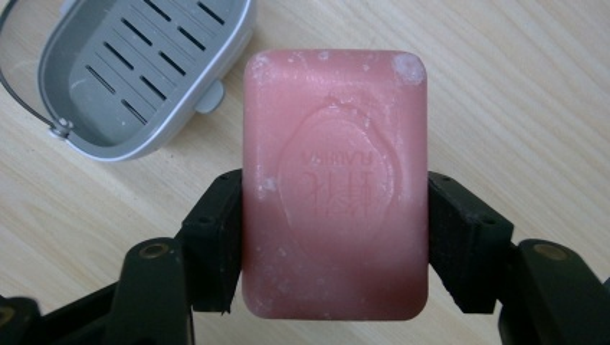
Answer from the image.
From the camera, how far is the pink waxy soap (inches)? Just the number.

3.3

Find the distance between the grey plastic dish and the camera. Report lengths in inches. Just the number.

6.6

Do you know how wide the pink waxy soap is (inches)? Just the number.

2.0

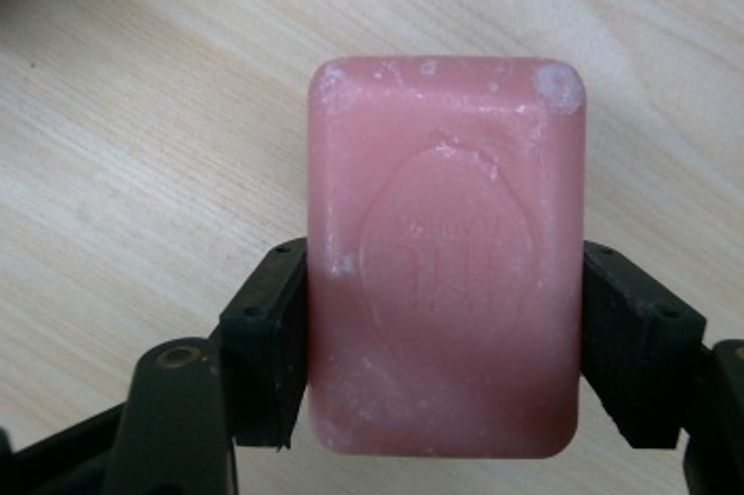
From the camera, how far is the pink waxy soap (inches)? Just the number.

3.2

